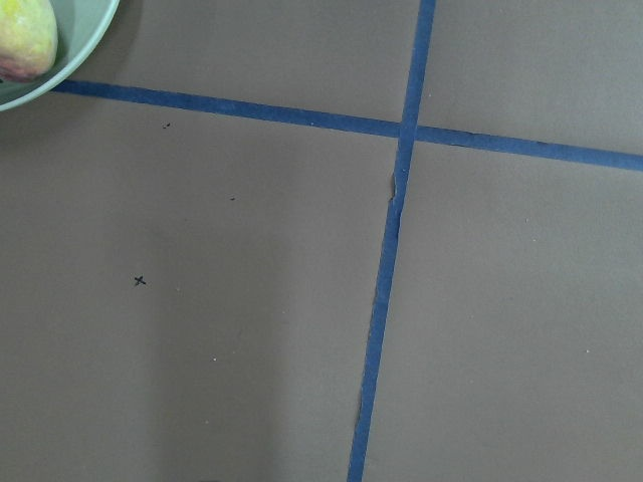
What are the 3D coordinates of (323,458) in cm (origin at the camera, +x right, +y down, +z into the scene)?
(0.0, 15.5, 32.8)

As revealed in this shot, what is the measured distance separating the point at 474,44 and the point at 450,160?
0.251 ft

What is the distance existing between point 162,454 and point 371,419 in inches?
5.92

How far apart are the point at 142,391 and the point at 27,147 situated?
0.185 metres

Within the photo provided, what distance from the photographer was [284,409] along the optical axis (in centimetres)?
32.6

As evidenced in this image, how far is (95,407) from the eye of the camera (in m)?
0.328

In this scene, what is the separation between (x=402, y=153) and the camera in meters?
0.311

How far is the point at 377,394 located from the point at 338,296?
74 millimetres

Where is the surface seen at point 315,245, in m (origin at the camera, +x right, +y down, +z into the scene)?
(-0.005, 0.004, 0.316)

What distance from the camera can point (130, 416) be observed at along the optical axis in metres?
0.328

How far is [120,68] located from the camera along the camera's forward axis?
0.309 m

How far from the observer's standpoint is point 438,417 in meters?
0.324

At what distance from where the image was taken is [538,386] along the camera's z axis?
32.1 cm

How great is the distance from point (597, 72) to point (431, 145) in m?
0.118

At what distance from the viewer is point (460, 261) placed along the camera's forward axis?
31.5 centimetres

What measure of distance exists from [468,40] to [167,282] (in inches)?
10.20

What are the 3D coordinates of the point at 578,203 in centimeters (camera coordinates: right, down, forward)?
(17.1, -2.4, 31.1)

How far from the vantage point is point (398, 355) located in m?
0.321
